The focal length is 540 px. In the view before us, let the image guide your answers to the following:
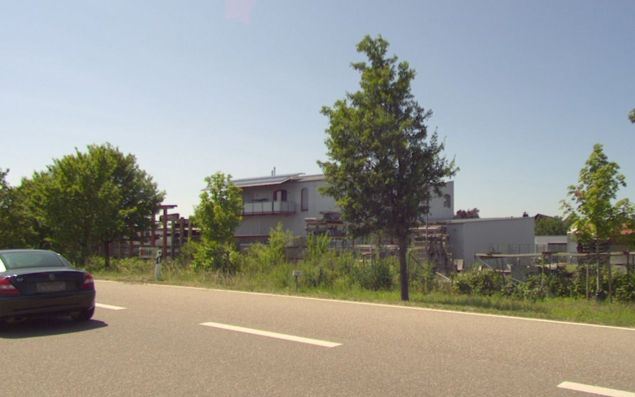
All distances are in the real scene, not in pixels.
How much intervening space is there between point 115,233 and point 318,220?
92.5ft

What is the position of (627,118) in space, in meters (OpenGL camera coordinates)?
(7.25, 1.81, -12.37)

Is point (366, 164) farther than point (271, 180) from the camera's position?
No

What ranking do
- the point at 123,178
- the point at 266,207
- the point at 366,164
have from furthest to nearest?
the point at 266,207 > the point at 123,178 > the point at 366,164

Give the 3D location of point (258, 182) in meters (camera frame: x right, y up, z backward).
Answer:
(-6.69, 1.71, -62.26)

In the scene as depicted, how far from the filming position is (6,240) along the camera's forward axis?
3547 cm

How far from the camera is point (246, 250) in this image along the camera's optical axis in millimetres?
37080

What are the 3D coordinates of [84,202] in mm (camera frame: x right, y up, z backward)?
(-12071, -247, -28723)

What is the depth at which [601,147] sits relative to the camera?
60.1 feet

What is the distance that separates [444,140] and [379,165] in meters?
2.07

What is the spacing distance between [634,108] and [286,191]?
4861 cm

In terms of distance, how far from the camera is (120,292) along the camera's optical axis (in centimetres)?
739

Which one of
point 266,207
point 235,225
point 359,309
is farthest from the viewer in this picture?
point 266,207

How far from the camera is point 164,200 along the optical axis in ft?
127

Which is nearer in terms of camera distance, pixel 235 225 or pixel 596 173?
pixel 596 173

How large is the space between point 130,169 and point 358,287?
64.5 ft

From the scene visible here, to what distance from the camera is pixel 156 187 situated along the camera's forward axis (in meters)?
37.8

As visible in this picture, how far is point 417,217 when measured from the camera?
16.1 meters

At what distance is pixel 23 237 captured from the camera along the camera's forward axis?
36.5 metres

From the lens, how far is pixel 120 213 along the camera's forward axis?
31164 millimetres

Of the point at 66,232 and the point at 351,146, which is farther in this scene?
the point at 66,232

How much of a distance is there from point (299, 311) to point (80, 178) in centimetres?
2178

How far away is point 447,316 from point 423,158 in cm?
811
